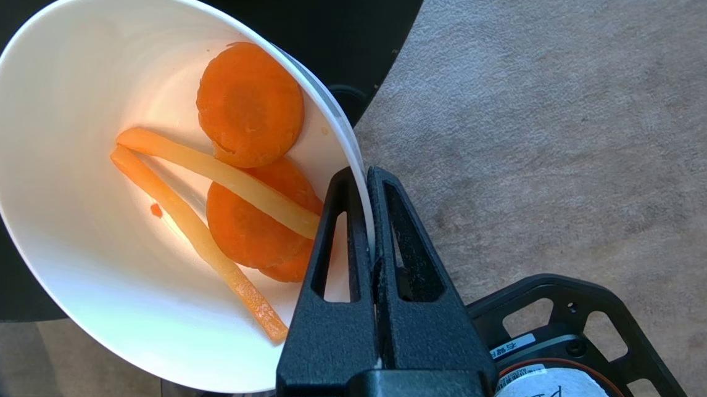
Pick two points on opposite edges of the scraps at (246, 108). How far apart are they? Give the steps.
Physical span ≈ 3.8 cm
Edges: (205, 69), (289, 149)
Span in the image = √((289 − 205)² + (149 − 69)²) = 116 px
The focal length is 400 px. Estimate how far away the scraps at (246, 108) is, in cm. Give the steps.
Distance from the camera = focal length × physical span / span in the image = 400 × 3.8 / 116 = 13.1 cm
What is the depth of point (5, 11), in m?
0.327
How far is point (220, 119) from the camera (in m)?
0.131
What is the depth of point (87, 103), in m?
0.132
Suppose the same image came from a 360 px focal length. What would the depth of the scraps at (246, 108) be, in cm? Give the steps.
Distance from the camera = focal length × physical span / span in the image = 360 × 3.8 / 116 = 11.8 cm
